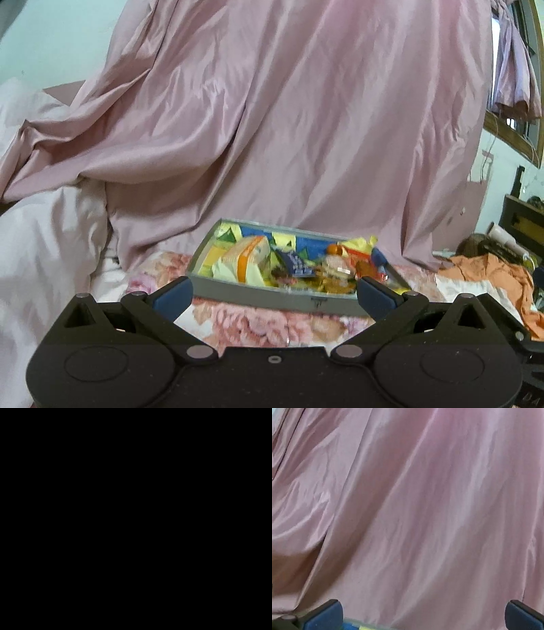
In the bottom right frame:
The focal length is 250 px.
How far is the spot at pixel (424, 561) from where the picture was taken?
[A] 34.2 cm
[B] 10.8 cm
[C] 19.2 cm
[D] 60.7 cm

D

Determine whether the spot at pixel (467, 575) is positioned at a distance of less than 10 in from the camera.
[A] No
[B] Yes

A

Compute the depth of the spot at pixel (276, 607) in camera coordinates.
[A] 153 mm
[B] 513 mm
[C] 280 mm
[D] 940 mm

B

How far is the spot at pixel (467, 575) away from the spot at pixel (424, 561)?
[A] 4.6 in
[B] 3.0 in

A

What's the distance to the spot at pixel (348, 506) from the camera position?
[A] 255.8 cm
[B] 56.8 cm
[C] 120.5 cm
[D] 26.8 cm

B

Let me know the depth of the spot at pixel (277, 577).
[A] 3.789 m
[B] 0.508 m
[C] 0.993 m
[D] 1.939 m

B

